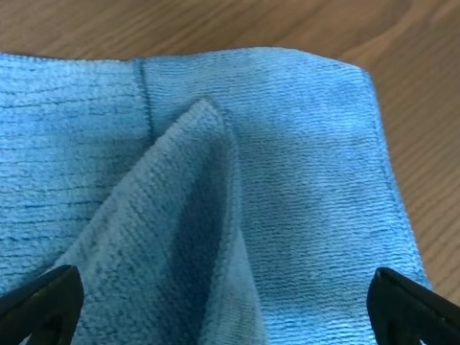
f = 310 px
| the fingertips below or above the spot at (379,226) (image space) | below |
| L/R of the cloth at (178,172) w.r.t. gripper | left |
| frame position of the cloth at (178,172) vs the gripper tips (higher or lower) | higher |
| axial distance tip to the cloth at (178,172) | 5.2 centimeters |
